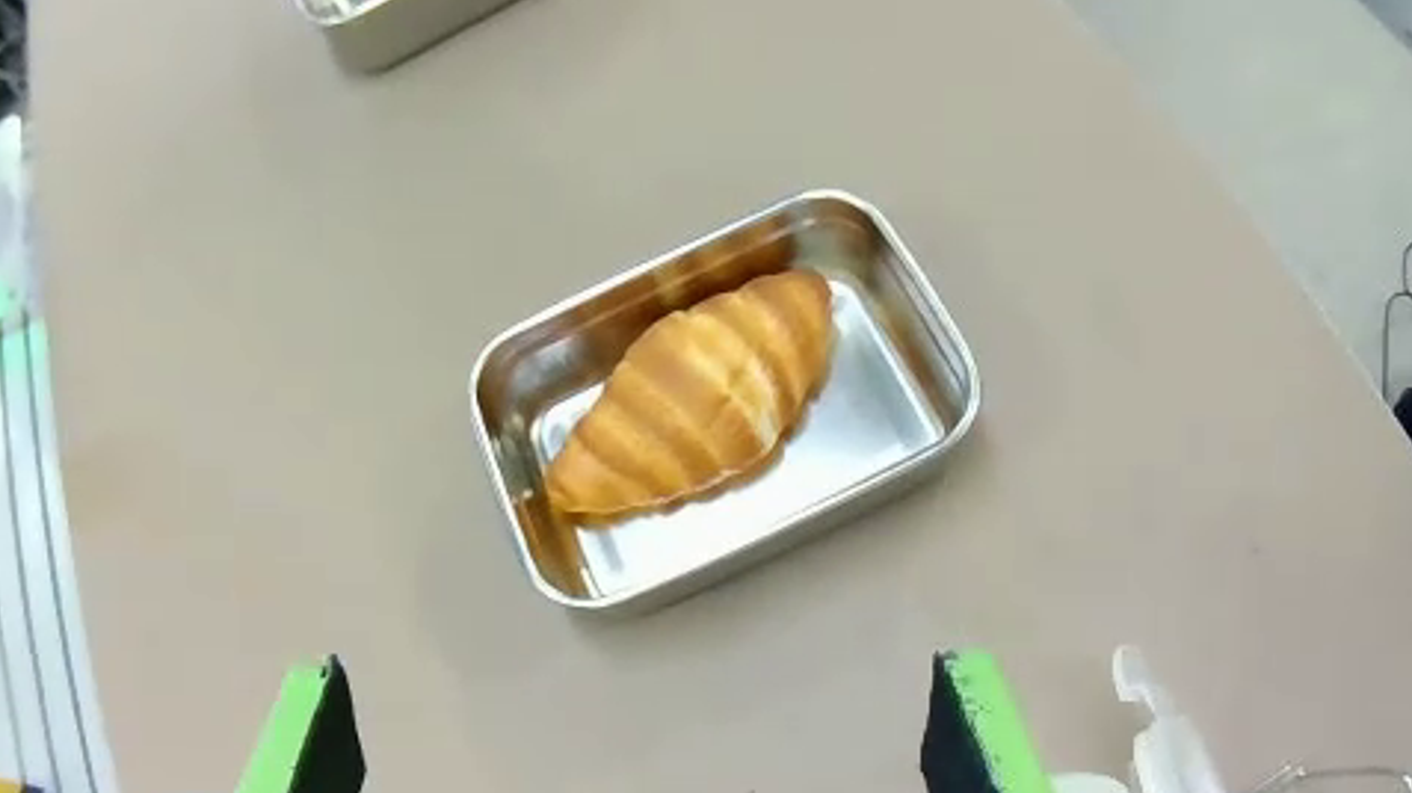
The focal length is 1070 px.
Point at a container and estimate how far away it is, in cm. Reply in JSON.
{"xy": [898, 403], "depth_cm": 43.4}
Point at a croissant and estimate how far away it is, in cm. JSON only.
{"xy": [714, 383], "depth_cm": 41.7}
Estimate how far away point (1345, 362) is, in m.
0.38
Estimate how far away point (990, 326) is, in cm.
44.0
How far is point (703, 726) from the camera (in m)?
0.40
